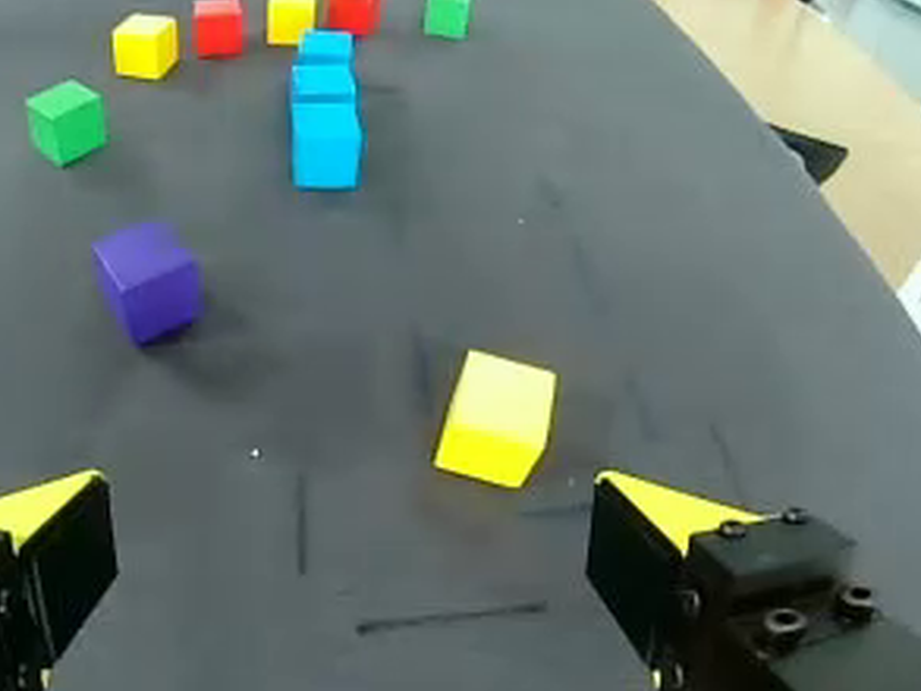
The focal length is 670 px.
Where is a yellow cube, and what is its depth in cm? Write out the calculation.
Location: (491, 413)
Edges: (447, 406), (547, 435)
Size in the image = sqrt((547 - 447)^2 + (435 - 406)^2) = 104 px
Real size ≈ 3.2 cm
Distance from the camera = focal length * real size / size in the image = 670 * 3.2 / 104 = 20.6 cm
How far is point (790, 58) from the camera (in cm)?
264.3
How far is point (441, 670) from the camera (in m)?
0.161
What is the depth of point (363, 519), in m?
0.196
